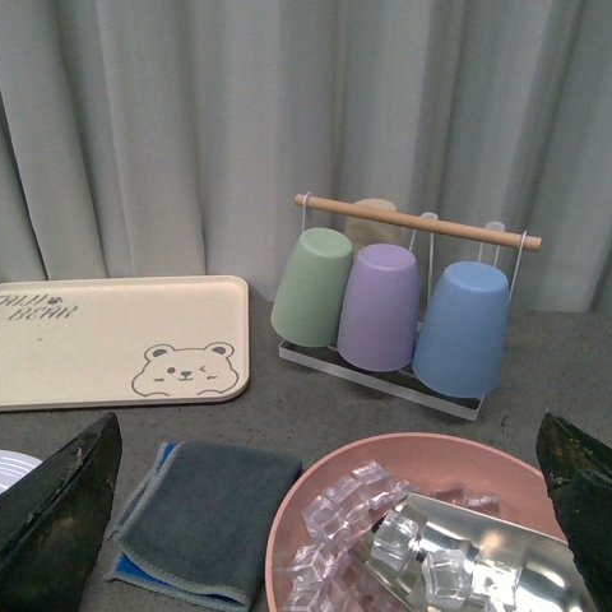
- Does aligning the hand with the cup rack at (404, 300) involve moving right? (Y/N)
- Y
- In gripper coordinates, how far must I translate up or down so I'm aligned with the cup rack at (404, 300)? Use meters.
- Move the gripper 0.154 m down.
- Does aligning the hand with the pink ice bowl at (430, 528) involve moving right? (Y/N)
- Y
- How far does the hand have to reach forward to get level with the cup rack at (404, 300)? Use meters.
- The cup rack at (404, 300): 0.334 m.
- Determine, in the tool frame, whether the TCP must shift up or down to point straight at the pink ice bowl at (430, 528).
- Move the gripper down.
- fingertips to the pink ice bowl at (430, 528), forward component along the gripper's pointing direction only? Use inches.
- The pink ice bowl at (430, 528): 5.0 in.
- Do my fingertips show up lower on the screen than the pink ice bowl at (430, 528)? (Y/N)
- N.
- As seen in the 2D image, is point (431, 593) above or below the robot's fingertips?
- Point (431, 593) appears below the robot's fingertips in the 2D image.
